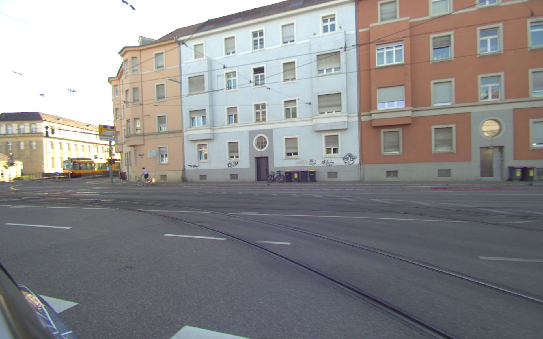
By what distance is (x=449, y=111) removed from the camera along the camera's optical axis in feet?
69.3

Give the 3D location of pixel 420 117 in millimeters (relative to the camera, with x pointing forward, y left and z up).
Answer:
(21860, -11893, 3826)

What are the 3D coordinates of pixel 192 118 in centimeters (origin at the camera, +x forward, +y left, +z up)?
(2902, 772, 499)

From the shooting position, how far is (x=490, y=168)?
815 inches

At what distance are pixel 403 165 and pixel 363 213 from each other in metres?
16.0

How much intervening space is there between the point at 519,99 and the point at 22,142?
88.5m

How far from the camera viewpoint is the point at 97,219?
28.9 ft

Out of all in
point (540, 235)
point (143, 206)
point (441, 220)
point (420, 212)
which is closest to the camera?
point (540, 235)

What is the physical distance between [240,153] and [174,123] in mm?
8632

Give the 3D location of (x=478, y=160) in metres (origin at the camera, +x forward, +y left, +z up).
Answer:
(20.51, -15.38, 0.61)

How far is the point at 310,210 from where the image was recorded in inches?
363

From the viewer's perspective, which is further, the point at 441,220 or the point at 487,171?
the point at 487,171

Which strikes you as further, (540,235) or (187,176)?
(187,176)

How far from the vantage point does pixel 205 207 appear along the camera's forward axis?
35.8 ft

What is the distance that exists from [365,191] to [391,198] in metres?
4.39

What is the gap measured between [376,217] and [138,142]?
30.4 metres

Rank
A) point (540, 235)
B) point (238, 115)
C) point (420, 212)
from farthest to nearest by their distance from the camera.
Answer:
point (238, 115) > point (420, 212) > point (540, 235)

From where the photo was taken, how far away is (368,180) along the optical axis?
2330 cm

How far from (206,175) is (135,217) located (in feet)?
66.0

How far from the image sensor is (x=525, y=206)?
876 centimetres

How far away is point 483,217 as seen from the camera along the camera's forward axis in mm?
7268

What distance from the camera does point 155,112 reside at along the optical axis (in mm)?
31375

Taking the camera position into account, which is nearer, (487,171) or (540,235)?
(540,235)
